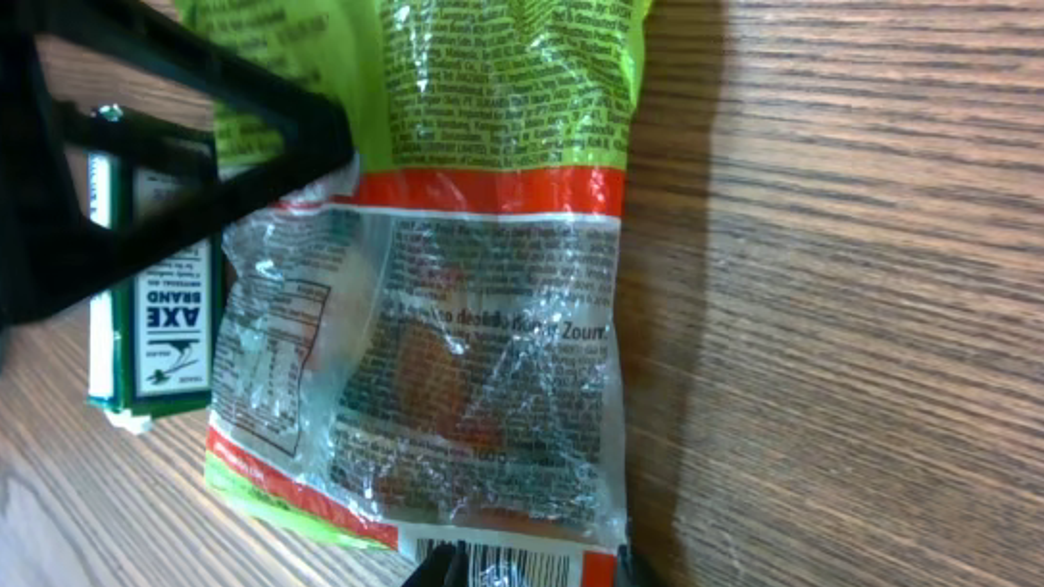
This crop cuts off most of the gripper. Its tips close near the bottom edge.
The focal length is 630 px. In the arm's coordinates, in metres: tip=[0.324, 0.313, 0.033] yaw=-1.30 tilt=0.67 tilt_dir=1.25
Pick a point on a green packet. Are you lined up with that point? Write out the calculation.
Green packet: pixel (156, 310)
Going straight down, the gripper lands at: (631, 512)
Gap right in the picture ≈ -0.159 m
Gap up in the picture ≈ 0.038 m
Picture right, in the arm's axes = (cos(yaw), sin(yaw)) = (cos(-1.30), sin(-1.30)) = (0.267, -0.964)
Picture up, in the arm's axes = (-sin(yaw), cos(yaw)) = (0.964, 0.267)
Move = gap right × picture right + gap up × picture up = -0.159 × (0.267, -0.964) + 0.038 × (0.964, 0.267) = (-0.006, 0.163) m
Goal = tip + move = (0.324, 0.313) + (-0.006, 0.163) = (0.318, 0.476) m
Length of the move = √((-0.006)² + 0.163²) = 0.163 m
Lined up (within 0.02 m)? 0.163 ≥ 0.02, so no
